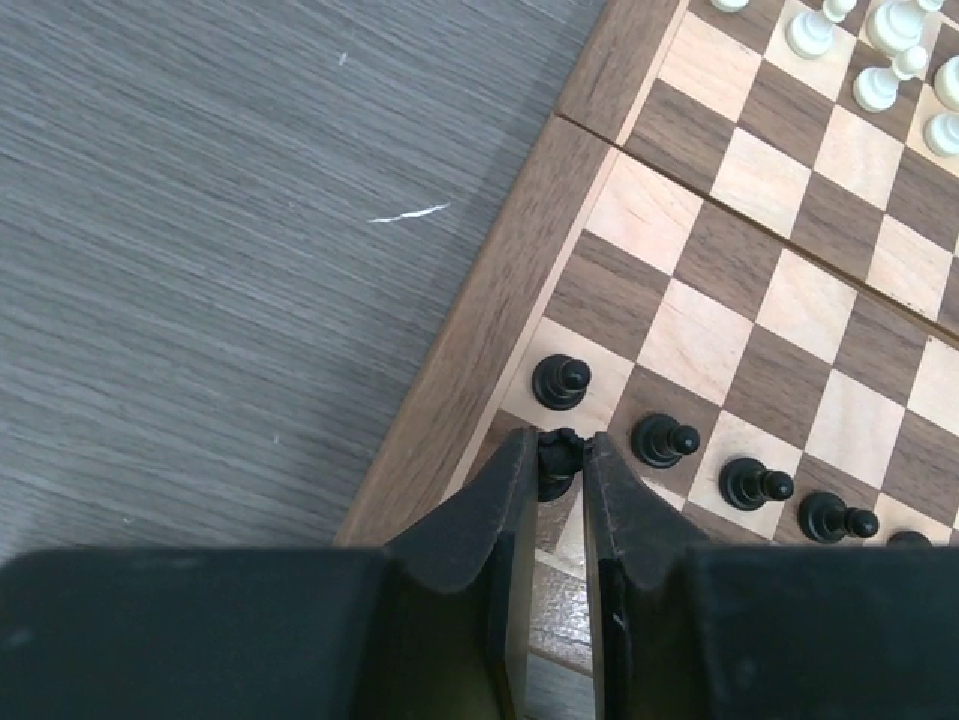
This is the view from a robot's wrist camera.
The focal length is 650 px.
How far does the black pawn at pixel [752, 483] lie from the point of view of this shot? A rough figure will do.
0.18 metres
The black pawn at pixel [752, 483] less wide than 0.035 metres? (Y/N)
Y
